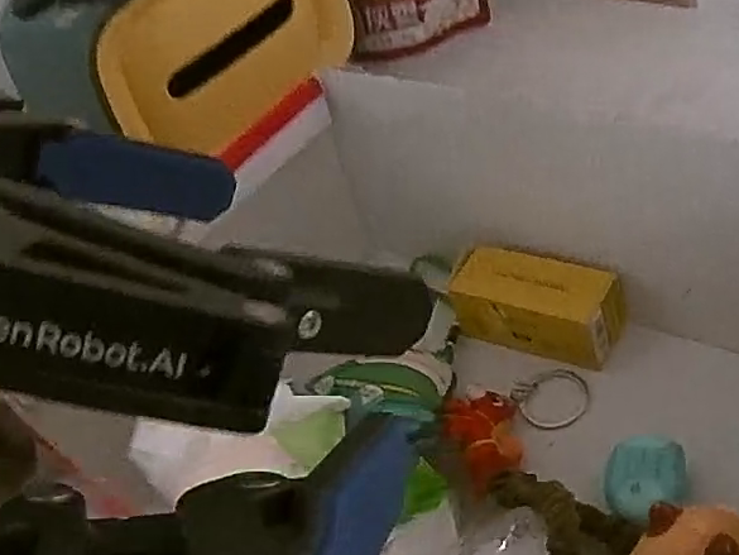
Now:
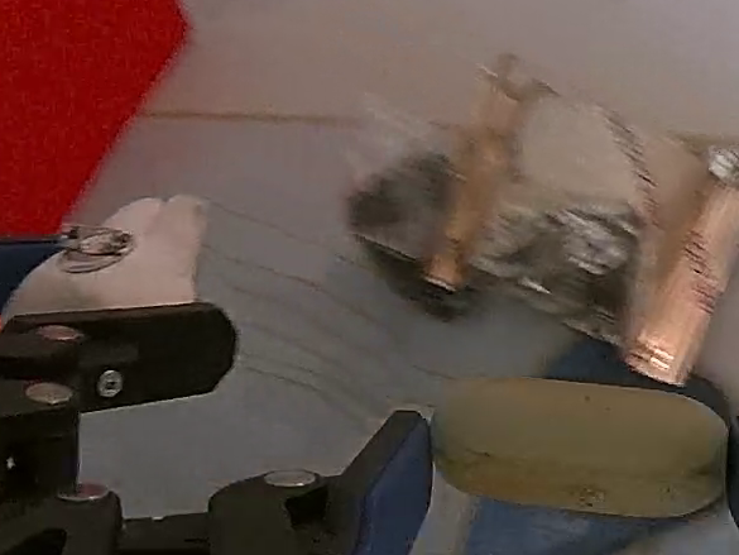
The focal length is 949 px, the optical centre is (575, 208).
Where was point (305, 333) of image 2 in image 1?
out of view
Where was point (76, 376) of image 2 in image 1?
on the gripper
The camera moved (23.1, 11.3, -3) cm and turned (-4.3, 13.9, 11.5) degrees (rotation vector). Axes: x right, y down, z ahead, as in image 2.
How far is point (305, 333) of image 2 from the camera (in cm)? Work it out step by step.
Match in image 1: out of view, so can't triangulate
Depth by eye ≈ 29.1 cm
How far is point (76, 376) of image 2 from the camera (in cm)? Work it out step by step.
Match in image 1: it moves with the camera, so can't triangulate
Depth by eye ≈ 13.7 cm
